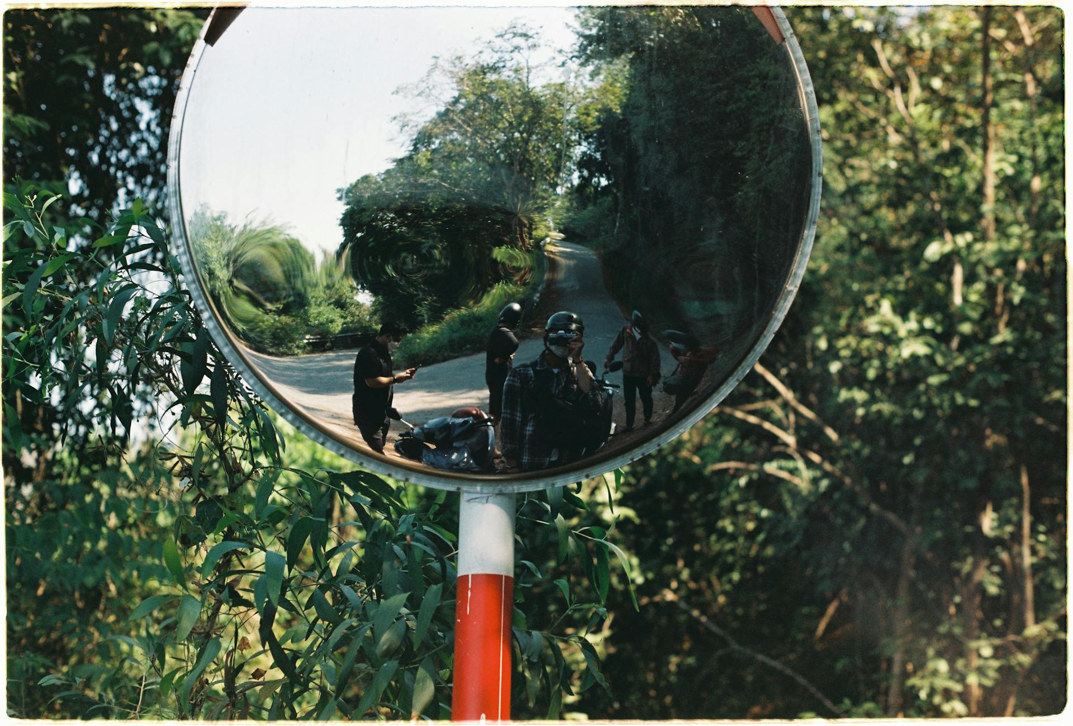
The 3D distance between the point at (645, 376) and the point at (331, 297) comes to 43 centimetres.
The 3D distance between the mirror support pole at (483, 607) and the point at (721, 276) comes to 53 centimetres.
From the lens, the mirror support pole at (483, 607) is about 212 centimetres away.
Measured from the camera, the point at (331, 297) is 210 centimetres away.
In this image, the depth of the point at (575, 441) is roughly 216 centimetres.
